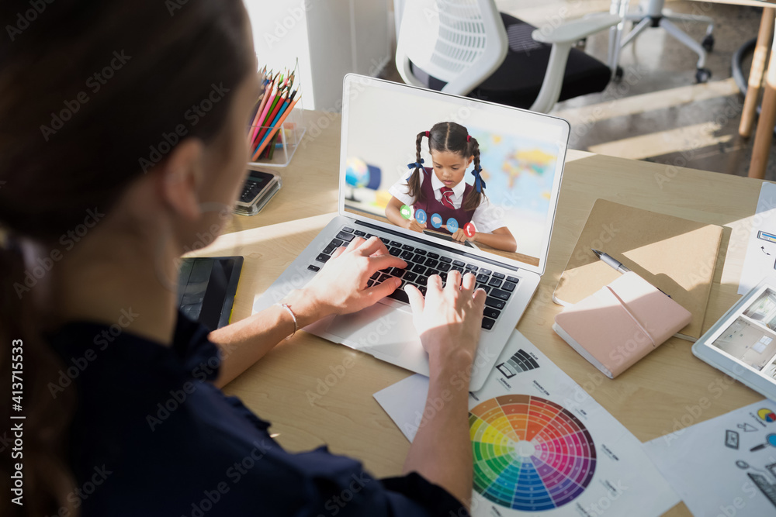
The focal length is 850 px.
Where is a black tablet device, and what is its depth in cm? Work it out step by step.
Location: (209, 288)
Opposite edges: (202, 324), (215, 256)
Size in pixels = sqrt((215 - 202)^2 + (324 - 256)^2) = 69 px
Real size ≈ 9.6 cm
Depth = focal length * real size / size in pixels = 850 * 9.6 / 69 = 118.3 cm
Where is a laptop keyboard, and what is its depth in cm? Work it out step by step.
Location: (425, 270)
Opposite edges: (327, 245), (510, 294)
Size in pixels = sqrt((510 - 327)^2 + (294 - 245)^2) = 189 px
Real size ≈ 26.5 cm
Depth = focal length * real size / size in pixels = 850 * 26.5 / 189 = 119.2 cm
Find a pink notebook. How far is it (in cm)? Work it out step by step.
Location: (621, 323)
Opposite edges: (563, 339), (686, 309)
Size in pixels = sqrt((686 - 563)^2 + (339 - 309)^2) = 127 px
Real size ≈ 16.2 cm
Depth = focal length * real size / size in pixels = 850 * 16.2 / 127 = 108.4 cm
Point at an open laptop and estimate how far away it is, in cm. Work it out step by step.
Location: (432, 251)
Opposite edges: (365, 351), (493, 105)
Size in pixels = sqrt((493 - 365)^2 + (351 - 105)^2) = 277 px
Real size ≈ 38.3 cm
Depth = focal length * real size / size in pixels = 850 * 38.3 / 277 = 117.5 cm
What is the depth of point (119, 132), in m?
0.734
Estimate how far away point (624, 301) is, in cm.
110.9
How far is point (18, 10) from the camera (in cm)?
71.9
